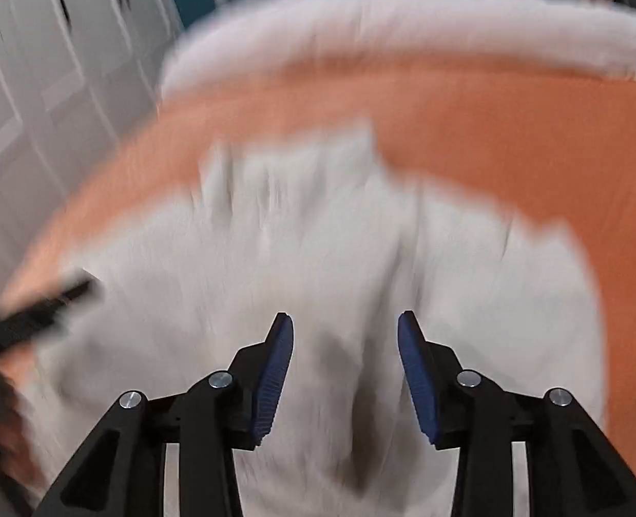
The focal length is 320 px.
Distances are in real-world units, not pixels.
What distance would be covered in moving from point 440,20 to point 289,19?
1.178 feet

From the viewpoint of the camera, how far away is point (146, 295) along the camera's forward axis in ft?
0.785

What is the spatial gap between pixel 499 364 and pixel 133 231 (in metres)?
0.399

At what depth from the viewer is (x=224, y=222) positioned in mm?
286

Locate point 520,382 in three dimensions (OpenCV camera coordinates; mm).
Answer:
(103, 67, 131)

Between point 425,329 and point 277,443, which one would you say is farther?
point 425,329

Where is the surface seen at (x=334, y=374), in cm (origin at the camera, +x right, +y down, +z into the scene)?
(0.8, 6.1, 16.0)

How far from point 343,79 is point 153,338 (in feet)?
1.968

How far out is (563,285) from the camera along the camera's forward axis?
15.6cm

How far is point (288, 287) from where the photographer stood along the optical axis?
0.206 meters

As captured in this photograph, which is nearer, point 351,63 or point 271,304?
point 271,304

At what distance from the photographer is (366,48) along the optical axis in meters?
0.585

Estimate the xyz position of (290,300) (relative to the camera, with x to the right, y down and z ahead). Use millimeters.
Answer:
(-18, 27, 199)

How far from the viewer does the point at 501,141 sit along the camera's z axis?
0.314 m

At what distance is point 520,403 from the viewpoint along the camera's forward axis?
67 millimetres

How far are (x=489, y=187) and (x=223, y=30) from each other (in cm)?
82.8

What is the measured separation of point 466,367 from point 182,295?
0.201 metres

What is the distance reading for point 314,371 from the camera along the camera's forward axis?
0.535 ft

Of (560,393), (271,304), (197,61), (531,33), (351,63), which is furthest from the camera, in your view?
(197,61)

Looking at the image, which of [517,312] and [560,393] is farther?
[517,312]

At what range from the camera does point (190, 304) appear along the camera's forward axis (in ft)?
0.723

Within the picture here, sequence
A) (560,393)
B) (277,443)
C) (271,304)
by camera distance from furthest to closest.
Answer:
1. (271,304)
2. (277,443)
3. (560,393)

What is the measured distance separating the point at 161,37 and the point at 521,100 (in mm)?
1979
